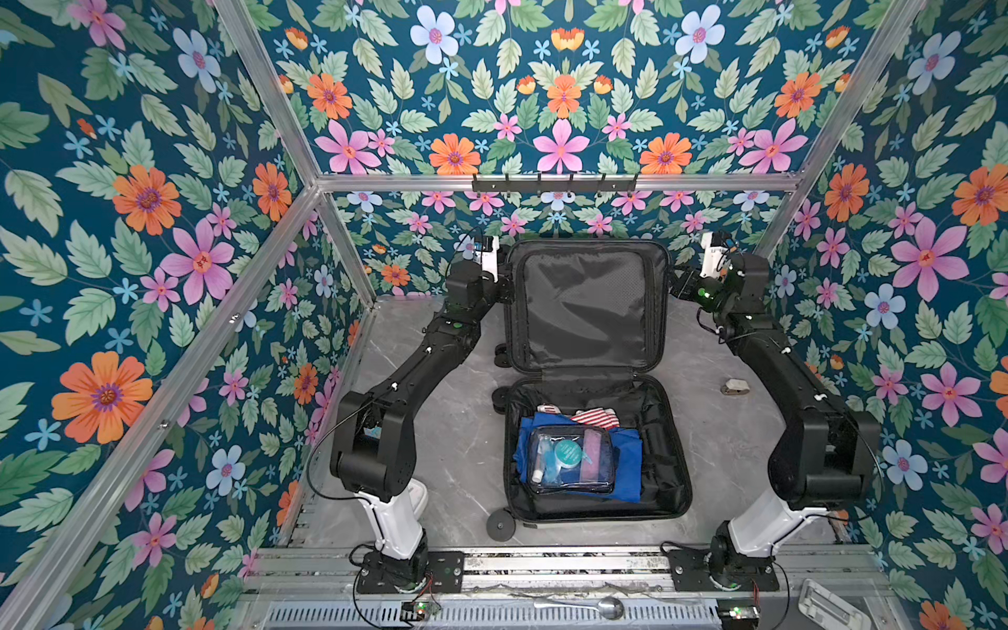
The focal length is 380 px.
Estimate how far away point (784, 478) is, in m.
0.500
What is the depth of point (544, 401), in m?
0.961
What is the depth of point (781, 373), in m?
0.545
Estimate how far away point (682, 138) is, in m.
0.879
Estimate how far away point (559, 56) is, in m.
0.751
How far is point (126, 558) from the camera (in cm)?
53.4
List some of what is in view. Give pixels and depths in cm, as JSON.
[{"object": "small grey white object", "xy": [729, 387], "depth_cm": 99.0}, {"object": "black hook rail", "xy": [506, 185], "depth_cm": 93.1}]
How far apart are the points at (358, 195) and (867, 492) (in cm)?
113.5
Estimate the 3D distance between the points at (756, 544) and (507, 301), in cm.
59.7
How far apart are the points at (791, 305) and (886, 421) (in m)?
0.357
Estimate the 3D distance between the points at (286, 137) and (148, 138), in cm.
31.6
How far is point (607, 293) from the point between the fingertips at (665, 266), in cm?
14.1
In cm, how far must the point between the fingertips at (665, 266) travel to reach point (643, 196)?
25.4
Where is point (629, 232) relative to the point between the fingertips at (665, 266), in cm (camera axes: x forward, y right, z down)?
23.5, -2.3, -13.7
